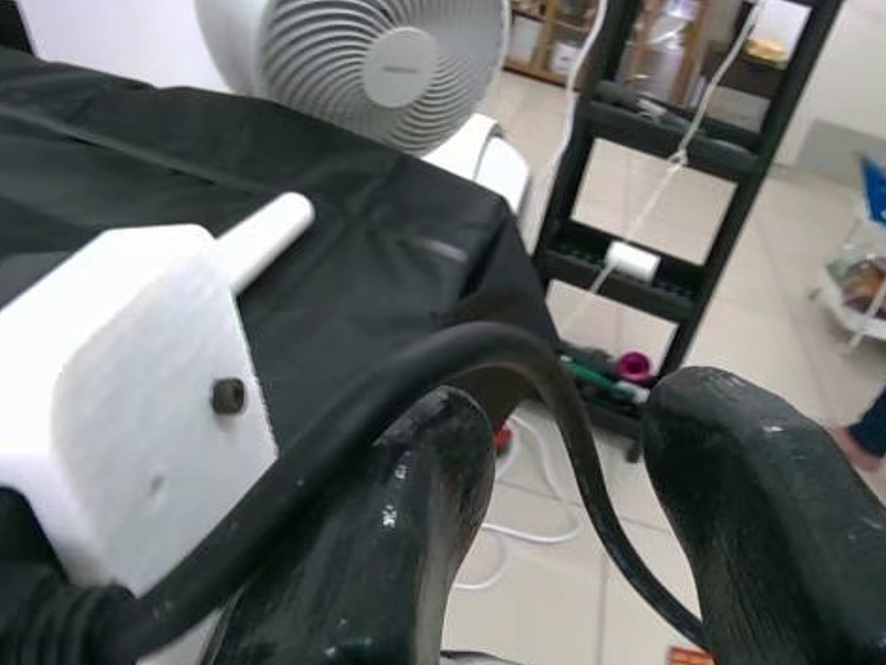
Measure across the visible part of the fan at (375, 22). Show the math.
Actual size: about 28.3 cm
Edges: (199, 22), (511, 22)
Apparent size = 511 - 199 = 312 px
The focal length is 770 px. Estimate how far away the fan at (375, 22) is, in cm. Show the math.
Distance from the camera = focal length * actual size / apparent size = 770 * 28.3 / 312 = 69.8 cm
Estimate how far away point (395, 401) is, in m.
0.081
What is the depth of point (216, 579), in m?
0.065
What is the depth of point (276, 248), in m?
0.460
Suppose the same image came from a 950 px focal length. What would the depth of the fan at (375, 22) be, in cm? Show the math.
Distance from the camera = focal length * actual size / apparent size = 950 * 28.3 / 312 = 86.2 cm
